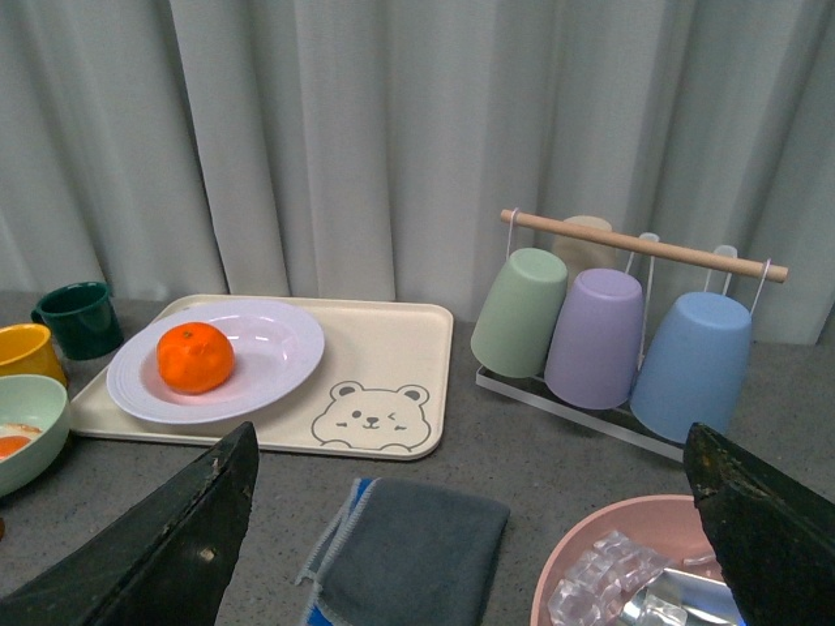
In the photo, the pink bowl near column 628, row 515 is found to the right of the gripper.
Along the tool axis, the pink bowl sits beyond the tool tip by 0.13m.
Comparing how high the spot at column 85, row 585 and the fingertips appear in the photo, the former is lower.
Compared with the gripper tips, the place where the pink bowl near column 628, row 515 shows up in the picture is lower.
